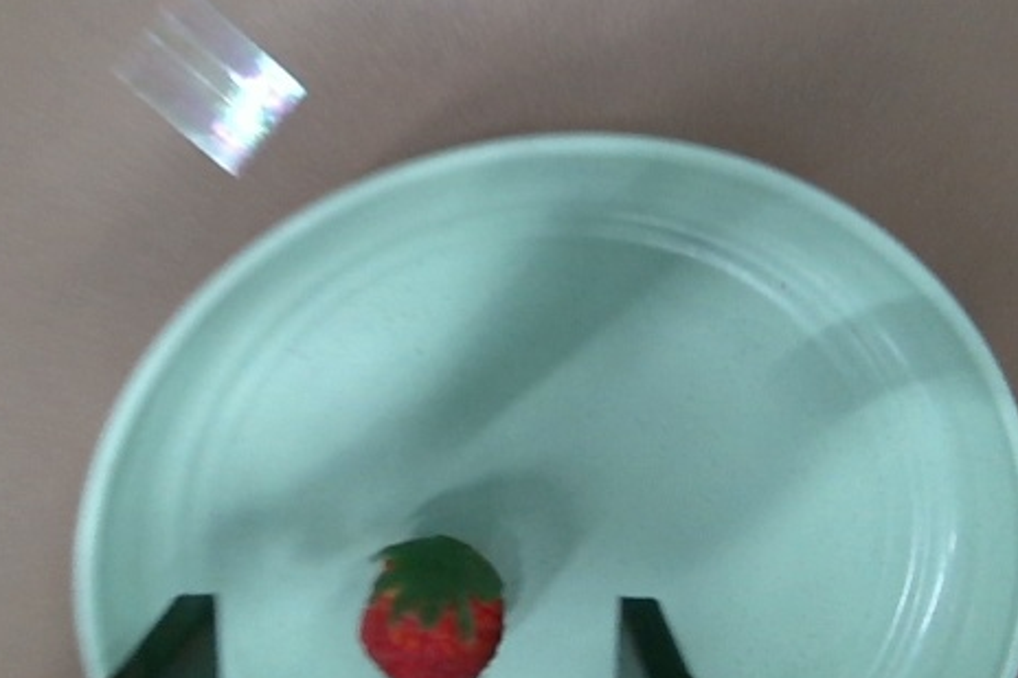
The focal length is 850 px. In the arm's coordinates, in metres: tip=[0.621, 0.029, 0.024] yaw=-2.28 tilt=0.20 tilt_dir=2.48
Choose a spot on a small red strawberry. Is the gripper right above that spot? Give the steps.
Small red strawberry: at (433, 617)
Spot straight below the gripper: (420, 607)
Error right in the picture ~ 0.002 m
Error up in the picture ~ -0.001 m
Picture right, in the arm's axes = (cos(yaw), sin(yaw)) = (cos(-2.28), sin(-2.28)) = (-0.651, -0.759)
Picture up, in the arm's axes = (-sin(yaw), cos(yaw)) = (0.759, -0.651)
Move = error right * picture right + error up * picture up = 0.002 * (-0.651, -0.759) + (-0.001) * (0.759, -0.651) = (-0.002, -0.001) m
Goal = tip + move = (0.621, 0.029) + (-0.002, -0.001) = (0.619, 0.028) m
Distance to move = sqrt((-0.002)**2 + (-0.001)**2) = 0.002 m
Lined up (within 0.02 m)? 0.002 < 0.02, so yes
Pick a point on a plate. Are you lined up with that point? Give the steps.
Plate: at (637, 365)
Spot straight below the gripper: (420, 607)
Error right in the picture ~ 0.047 m
Error up in the picture ~ 0.043 m
Picture right, in the arm's axes = (cos(yaw), sin(yaw)) = (cos(-2.28), sin(-2.28)) = (-0.651, -0.759)
Picture up, in the arm's axes = (-sin(yaw), cos(yaw)) = (0.759, -0.651)
Move = error right * picture right + error up * picture up = 0.047 * (-0.651, -0.759) + 0.043 * (0.759, -0.651) = (0.002, -0.064) m
Goal = tip + move = (0.621, 0.029) + (0.002, -0.064) = (0.623, -0.035) m
Distance to move = sqrt(0.002**2 + (-0.064)**2) = 0.064 m
Lined up (within 0.02 m)? 0.064 >= 0.02, so no
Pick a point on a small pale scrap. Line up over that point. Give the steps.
Small pale scrap: at (194, 66)
Spot straight below the gripper: (420, 607)
Error right in the picture ~ -0.042 m
Error up in the picture ~ 0.106 m
Picture right, in the arm's axes = (cos(yaw), sin(yaw)) = (cos(-2.28), sin(-2.28)) = (-0.651, -0.759)
Picture up, in the arm's axes = (-sin(yaw), cos(yaw)) = (0.759, -0.651)
Move = error right * picture right + error up * picture up = -0.042 * (-0.651, -0.759) + 0.106 * (0.759, -0.651) = (0.108, -0.037) m
Goal = tip + move = (0.621, 0.029) + (0.108, -0.037) = (0.729, -0.008) m
Distance to move = sqrt(0.108**2 + (-0.037)**2) = 0.114 m
Lined up to begin with (within 0.02 m)? 0.114 >= 0.02, so no
